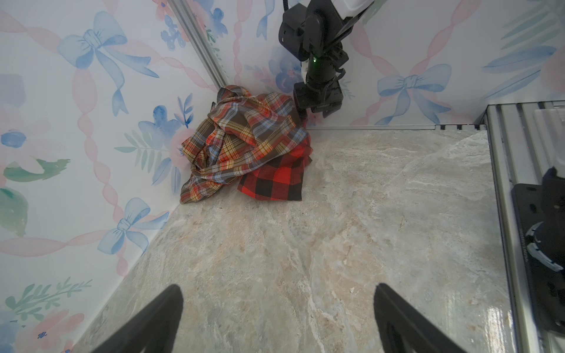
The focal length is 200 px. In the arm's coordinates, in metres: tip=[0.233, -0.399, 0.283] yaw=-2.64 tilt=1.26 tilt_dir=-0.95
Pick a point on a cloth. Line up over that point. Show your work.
Cloth: pixel (250, 130)
Spot straight below the gripper: (346, 352)
Gap right in the image ≈ -0.107 m
Gap up in the image ≈ 0.359 m
Image right, in the arm's axes = (cos(yaw), sin(yaw)) = (cos(-2.64), sin(-2.64)) = (-0.877, -0.481)
Image up, in the arm's axes = (-sin(yaw), cos(yaw)) = (0.481, -0.877)
Move = gap right × image right + gap up × image up = -0.107 × (-0.877, -0.481) + 0.359 × (0.481, -0.877) = (0.267, -0.263) m
Target = tip + move = (0.233, -0.399) + (0.267, -0.263) = (0.500, -0.662) m
Length of the move = √(0.267² + (-0.263)²) = 0.375 m
Already lined up (within 0.02 m)? 0.375 ≥ 0.02, so no
